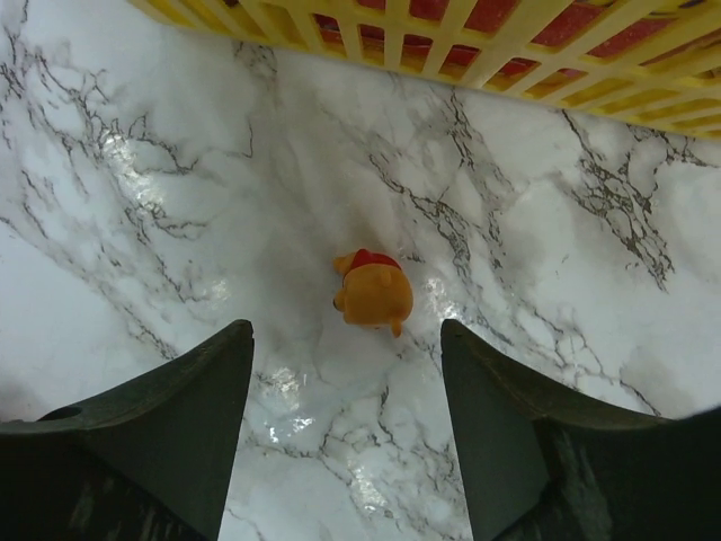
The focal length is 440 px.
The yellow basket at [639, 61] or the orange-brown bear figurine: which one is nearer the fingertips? The orange-brown bear figurine.
